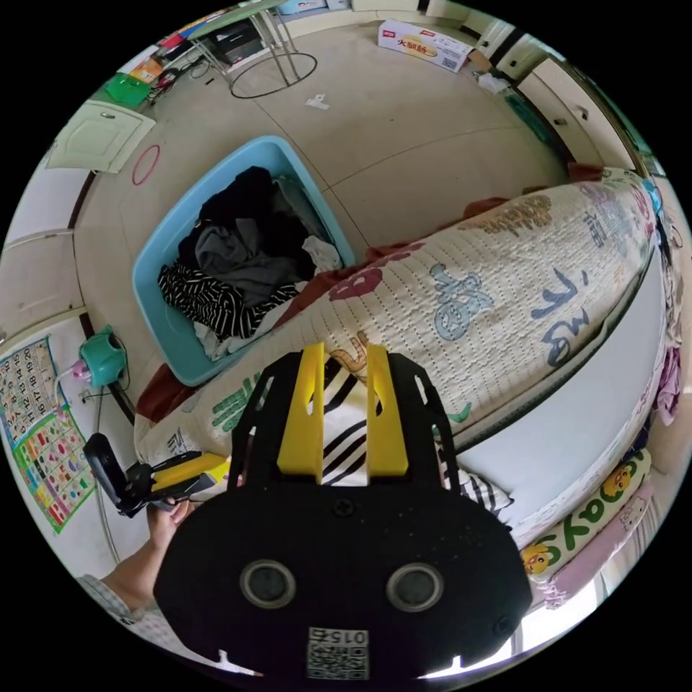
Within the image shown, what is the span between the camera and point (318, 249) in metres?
0.394

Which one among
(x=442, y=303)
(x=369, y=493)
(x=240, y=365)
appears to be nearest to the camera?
(x=369, y=493)

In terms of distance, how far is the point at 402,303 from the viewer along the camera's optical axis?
16.6 cm

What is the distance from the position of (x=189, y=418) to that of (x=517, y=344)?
15.93 inches

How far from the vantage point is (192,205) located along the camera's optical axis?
0.289 m

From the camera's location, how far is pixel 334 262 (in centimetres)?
38.0

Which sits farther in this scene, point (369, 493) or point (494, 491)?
point (494, 491)

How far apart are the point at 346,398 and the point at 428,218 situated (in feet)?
1.739

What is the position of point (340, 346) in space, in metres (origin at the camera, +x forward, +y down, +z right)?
(0.177, -0.005, -0.006)

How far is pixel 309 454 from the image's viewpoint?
0.204 feet

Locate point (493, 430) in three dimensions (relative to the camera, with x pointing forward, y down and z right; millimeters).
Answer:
(172, 83, 153)

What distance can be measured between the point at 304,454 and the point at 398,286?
0.151 meters

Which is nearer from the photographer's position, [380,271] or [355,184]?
[380,271]

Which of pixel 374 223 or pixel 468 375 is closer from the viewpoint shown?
pixel 468 375

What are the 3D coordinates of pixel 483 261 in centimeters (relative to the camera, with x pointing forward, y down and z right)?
(14.8, -8.1, 12.1)

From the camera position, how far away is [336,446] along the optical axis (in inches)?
7.82

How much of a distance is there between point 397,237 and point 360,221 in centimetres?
10.6

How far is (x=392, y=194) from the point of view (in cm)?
44.8

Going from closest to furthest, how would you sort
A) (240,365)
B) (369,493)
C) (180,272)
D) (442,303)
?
(369,493)
(442,303)
(240,365)
(180,272)

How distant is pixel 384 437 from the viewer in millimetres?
68

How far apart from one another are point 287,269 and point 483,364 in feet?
1.377

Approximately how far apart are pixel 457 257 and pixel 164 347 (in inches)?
24.21

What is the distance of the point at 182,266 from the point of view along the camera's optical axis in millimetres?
402
